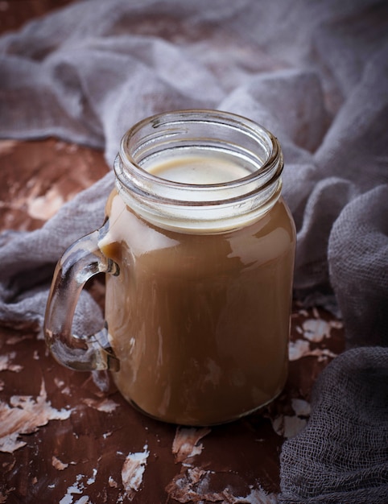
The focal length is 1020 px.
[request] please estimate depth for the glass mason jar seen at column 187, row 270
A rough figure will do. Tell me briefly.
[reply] The glass mason jar seen at column 187, row 270 sits about 41 centimeters away.
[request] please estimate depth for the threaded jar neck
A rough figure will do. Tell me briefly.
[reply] About 45 centimeters from the camera.
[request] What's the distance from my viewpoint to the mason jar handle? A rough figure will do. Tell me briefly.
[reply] Its depth is about 44 centimeters.
